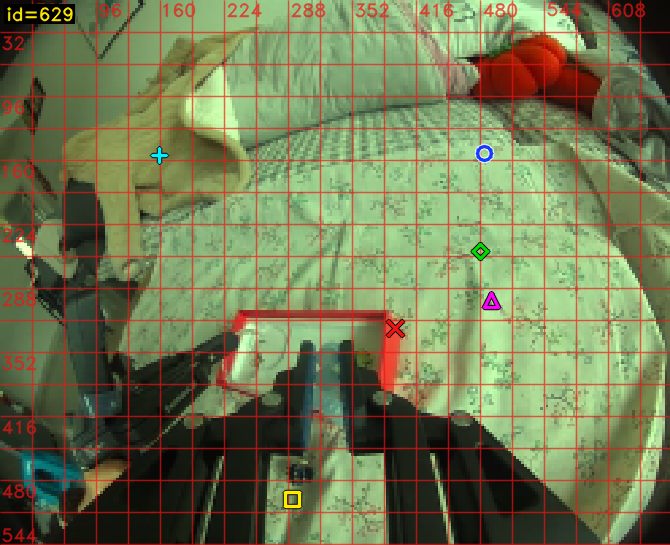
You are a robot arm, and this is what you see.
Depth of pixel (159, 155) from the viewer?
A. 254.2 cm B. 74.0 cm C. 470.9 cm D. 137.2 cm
B
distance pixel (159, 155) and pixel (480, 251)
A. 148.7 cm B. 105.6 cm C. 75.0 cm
B
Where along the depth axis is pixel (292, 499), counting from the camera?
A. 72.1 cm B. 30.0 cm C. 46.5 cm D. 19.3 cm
D
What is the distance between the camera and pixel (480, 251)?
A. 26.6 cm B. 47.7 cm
A
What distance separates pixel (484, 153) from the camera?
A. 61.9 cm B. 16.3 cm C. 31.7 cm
C
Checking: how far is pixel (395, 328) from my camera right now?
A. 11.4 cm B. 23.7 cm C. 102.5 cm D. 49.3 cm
B
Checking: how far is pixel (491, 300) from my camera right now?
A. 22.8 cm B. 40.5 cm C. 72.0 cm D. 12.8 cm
A
